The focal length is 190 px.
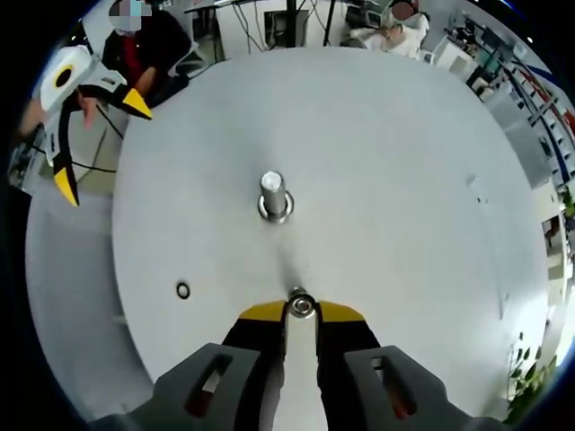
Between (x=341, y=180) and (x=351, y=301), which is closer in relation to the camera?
(x=351, y=301)

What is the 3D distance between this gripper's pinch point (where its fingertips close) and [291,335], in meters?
0.065

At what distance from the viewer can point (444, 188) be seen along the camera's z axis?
21.8cm

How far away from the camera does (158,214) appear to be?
19.5cm

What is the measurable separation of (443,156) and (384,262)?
0.730ft

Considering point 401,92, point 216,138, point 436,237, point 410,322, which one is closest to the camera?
point 410,322

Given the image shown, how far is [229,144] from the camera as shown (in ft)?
0.734

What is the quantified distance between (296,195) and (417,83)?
1.479 ft

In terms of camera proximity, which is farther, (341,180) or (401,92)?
(401,92)

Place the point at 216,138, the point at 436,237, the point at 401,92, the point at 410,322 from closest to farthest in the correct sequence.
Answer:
the point at 410,322, the point at 436,237, the point at 216,138, the point at 401,92

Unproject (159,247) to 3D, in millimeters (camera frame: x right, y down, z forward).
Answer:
(-158, 33, 184)

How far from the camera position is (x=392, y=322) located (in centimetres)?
16.7

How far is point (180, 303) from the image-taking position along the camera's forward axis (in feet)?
0.548

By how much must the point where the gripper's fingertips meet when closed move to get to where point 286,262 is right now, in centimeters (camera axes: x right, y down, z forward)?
(-1.2, -2.0, 5.9)

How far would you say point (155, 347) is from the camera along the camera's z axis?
147 millimetres

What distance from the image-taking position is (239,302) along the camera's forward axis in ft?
0.564

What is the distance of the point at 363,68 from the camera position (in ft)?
0.982

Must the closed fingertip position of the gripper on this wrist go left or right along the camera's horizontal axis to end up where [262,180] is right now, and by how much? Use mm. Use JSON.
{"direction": "left", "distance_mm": 27}

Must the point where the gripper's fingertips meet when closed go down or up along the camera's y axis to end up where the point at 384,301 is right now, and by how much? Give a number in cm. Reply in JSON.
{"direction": "down", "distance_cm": 2.5}

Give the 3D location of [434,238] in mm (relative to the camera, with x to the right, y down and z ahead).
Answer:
(180, 24, 196)

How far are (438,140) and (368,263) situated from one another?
0.882ft

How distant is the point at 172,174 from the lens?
210mm

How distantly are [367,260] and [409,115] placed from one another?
0.275 metres

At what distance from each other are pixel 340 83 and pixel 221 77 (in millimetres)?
225

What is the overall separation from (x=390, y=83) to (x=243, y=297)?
1.501ft

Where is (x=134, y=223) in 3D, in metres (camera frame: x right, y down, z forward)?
(-0.214, 0.005, 0.191)

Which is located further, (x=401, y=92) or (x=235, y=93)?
(x=401, y=92)
